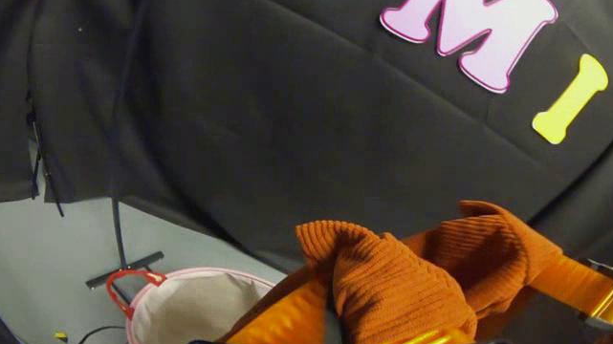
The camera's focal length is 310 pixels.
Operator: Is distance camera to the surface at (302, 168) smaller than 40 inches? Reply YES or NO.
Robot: YES
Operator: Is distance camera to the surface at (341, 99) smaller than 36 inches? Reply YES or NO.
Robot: YES
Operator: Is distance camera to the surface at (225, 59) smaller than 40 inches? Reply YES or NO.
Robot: YES
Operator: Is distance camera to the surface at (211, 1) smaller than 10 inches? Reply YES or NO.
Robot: NO
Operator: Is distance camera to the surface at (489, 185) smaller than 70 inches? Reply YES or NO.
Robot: YES
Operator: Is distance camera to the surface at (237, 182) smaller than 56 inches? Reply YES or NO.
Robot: YES
